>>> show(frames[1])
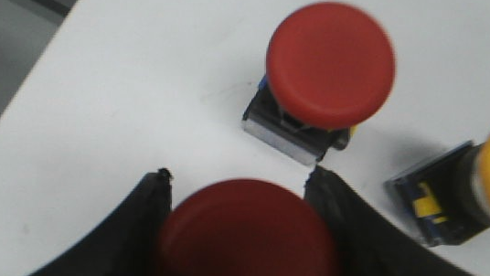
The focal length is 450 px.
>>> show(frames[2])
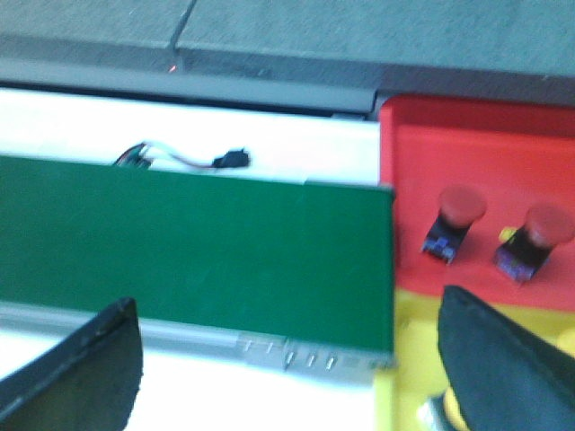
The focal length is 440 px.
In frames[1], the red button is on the right.
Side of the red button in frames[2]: right.
